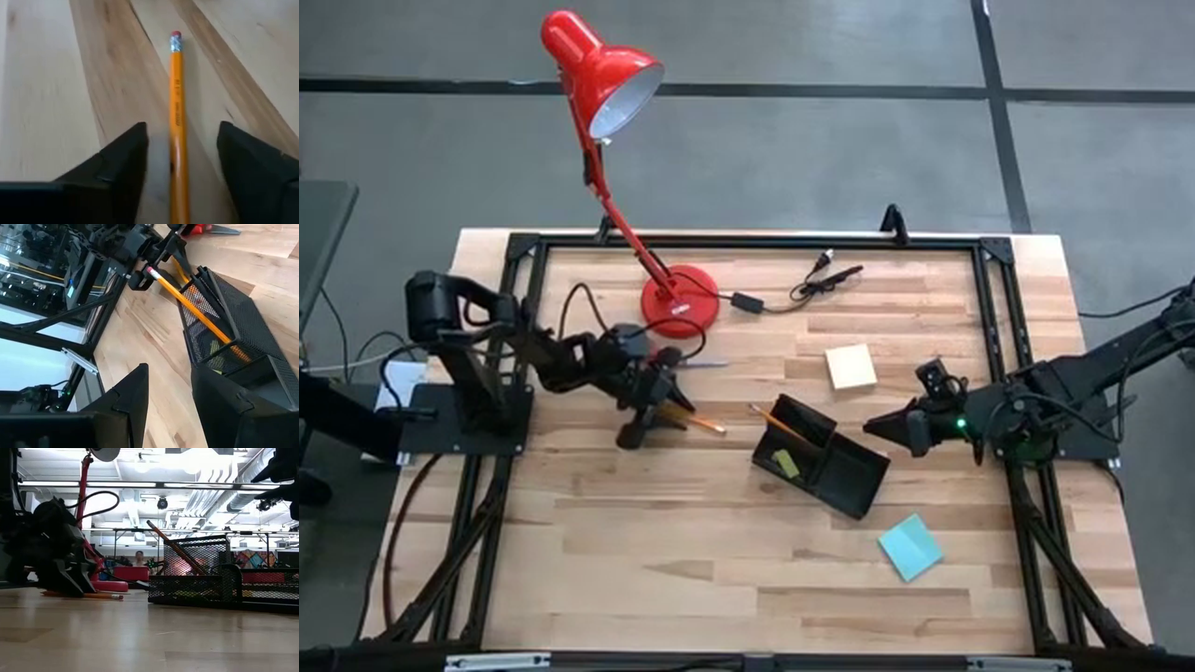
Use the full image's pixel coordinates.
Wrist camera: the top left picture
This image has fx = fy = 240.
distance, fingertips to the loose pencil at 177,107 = 1.6 cm
